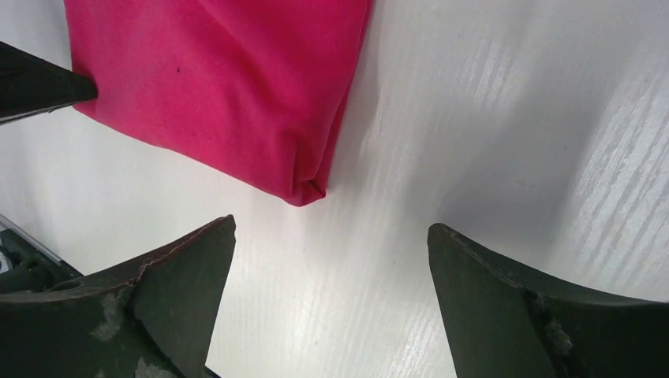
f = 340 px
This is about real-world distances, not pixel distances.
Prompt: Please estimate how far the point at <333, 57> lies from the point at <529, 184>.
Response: About 93 mm.

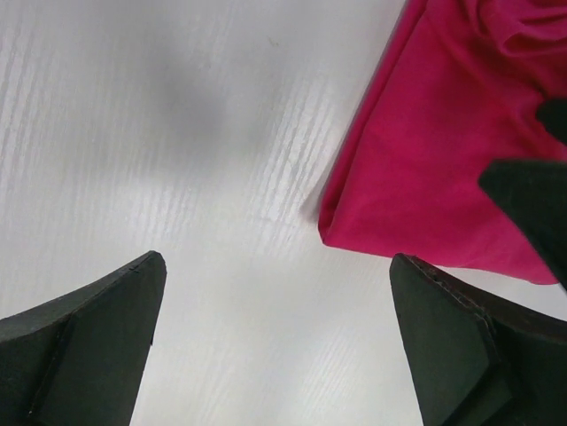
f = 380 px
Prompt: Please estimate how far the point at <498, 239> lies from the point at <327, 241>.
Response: About 119 mm.

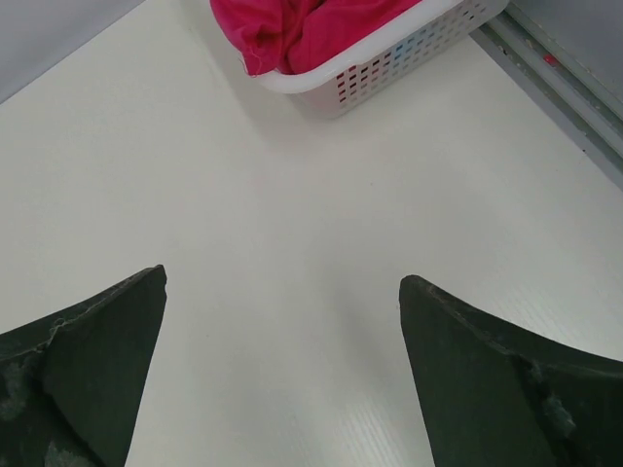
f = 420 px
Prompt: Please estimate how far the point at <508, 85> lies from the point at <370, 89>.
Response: About 113 mm.

